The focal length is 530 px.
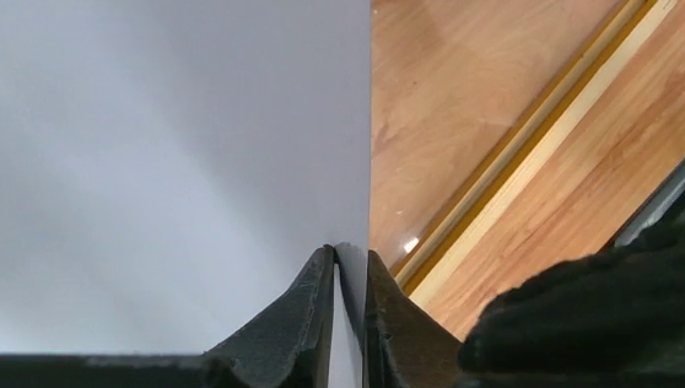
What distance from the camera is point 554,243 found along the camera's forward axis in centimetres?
36.9

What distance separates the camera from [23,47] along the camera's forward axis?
7.47 inches

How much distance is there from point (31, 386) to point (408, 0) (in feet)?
0.817

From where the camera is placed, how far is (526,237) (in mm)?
352

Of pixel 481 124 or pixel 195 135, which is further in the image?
pixel 481 124

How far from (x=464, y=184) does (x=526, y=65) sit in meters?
0.076

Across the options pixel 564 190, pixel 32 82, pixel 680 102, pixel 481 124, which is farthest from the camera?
pixel 680 102

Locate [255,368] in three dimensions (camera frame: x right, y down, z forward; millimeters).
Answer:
(-11, 23, 70)

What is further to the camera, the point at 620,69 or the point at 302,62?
the point at 620,69

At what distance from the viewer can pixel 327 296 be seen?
10.8 centimetres

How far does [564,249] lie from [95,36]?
1.061 ft

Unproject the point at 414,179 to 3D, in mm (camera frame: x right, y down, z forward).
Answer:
(39, -8, 289)

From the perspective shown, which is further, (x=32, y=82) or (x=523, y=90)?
(x=523, y=90)

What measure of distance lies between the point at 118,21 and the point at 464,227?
20.0 centimetres

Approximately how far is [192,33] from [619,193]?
12.71 inches

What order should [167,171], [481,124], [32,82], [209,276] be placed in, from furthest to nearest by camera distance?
[481,124] → [209,276] → [167,171] → [32,82]

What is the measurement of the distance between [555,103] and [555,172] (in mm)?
54

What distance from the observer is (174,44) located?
0.212m

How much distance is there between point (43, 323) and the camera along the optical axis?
22.3 centimetres

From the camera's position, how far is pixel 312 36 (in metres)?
0.236

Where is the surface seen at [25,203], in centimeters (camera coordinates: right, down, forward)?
(-12.3, 0.4, 20.6)

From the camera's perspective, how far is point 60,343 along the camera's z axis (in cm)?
22.9

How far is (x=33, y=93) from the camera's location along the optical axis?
0.196m
